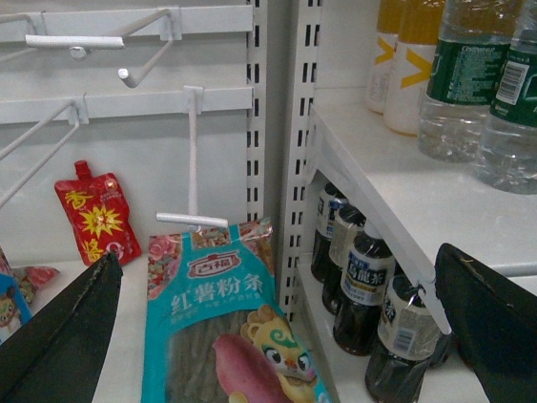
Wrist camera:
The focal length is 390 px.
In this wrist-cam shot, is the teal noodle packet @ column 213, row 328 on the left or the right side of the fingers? left
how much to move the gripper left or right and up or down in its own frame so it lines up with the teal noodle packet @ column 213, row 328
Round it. left by 2 in, down by 12 in
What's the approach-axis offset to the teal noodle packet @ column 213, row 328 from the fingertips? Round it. 9 in
